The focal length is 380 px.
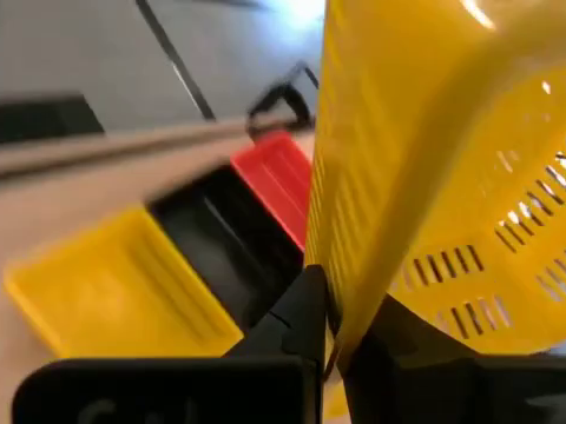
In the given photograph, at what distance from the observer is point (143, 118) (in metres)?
1.598

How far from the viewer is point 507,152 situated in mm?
222

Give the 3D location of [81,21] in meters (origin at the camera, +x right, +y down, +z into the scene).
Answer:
(-0.865, -0.820, 1.652)

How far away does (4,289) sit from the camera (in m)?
0.304

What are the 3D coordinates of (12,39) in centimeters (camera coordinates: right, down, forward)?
(-99.9, -63.8, 142.0)

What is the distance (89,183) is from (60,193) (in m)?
0.030

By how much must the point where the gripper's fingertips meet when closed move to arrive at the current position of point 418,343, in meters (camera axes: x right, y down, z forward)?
(0.010, 0.002, -0.047)

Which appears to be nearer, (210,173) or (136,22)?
(210,173)

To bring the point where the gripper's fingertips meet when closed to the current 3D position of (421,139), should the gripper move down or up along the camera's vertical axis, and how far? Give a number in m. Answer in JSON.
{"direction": "up", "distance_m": 0.030}

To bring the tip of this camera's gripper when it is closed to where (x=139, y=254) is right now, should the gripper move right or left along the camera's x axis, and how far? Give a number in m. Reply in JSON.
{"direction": "left", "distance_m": 0.146}

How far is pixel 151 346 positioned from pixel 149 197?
162 millimetres

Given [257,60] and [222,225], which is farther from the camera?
[257,60]

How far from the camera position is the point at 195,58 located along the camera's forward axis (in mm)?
1979

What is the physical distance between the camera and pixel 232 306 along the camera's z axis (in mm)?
392

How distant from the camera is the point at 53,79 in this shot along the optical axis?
4.725 feet

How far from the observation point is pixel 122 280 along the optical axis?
0.346 meters

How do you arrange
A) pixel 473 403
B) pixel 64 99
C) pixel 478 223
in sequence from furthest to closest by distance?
pixel 64 99 → pixel 478 223 → pixel 473 403

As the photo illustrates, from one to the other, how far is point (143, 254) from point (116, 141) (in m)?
0.169

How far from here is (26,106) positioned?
723 mm

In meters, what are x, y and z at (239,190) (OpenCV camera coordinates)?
(-0.045, -0.023, 0.408)

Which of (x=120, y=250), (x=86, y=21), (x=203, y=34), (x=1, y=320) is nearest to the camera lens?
(x=1, y=320)

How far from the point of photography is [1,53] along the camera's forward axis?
137.1 centimetres

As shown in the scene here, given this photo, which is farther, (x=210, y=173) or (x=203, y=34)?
(x=203, y=34)

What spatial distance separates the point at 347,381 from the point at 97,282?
0.308m

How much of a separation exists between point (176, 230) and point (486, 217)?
0.948ft

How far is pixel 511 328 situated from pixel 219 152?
15.82 inches

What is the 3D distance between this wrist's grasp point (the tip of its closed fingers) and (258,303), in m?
0.310
